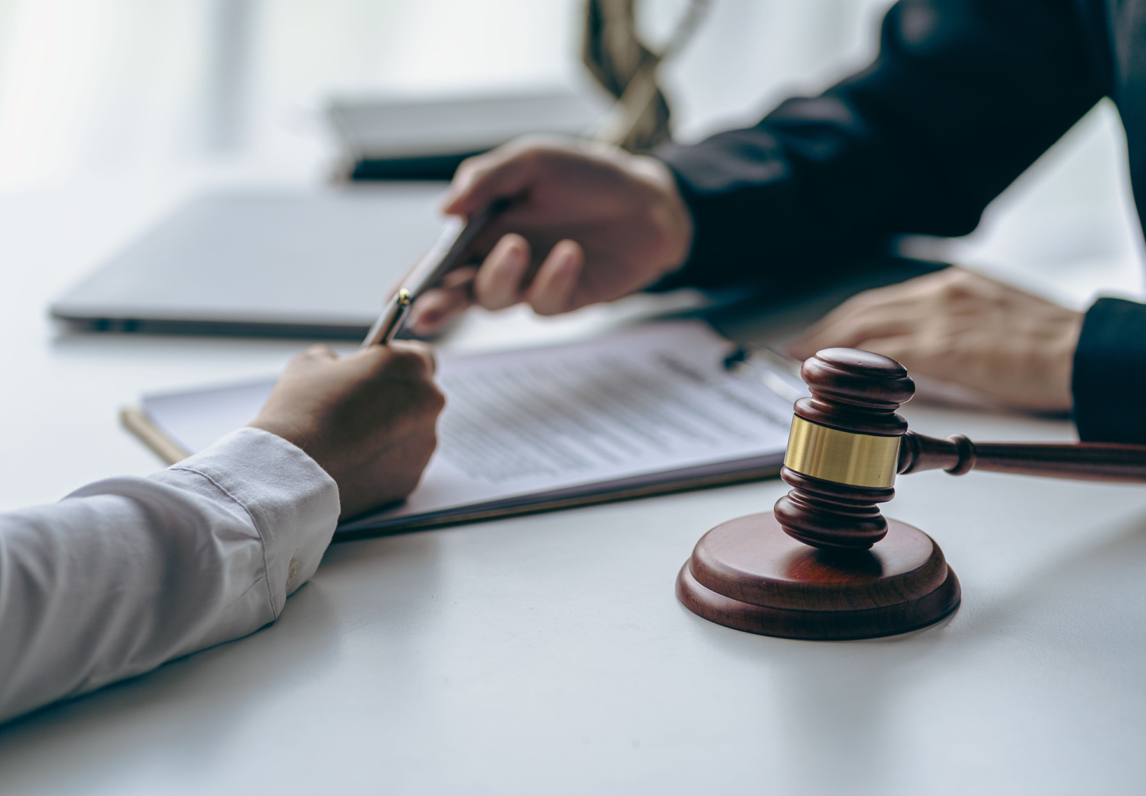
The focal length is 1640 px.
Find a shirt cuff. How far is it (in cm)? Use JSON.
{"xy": [272, 502], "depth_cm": 63.3}
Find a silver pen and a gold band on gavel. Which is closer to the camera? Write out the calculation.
Silver pen: at (430, 272), depth ≈ 83.0 cm
Gold band on gavel: at (841, 455), depth ≈ 61.5 cm
Comparison: 61.5 < 83.0
Answer: gold band on gavel
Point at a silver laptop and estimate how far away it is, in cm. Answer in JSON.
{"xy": [261, 265], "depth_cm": 107.2}
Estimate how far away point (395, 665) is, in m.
0.603
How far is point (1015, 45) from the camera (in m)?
1.085
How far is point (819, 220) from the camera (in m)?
1.124
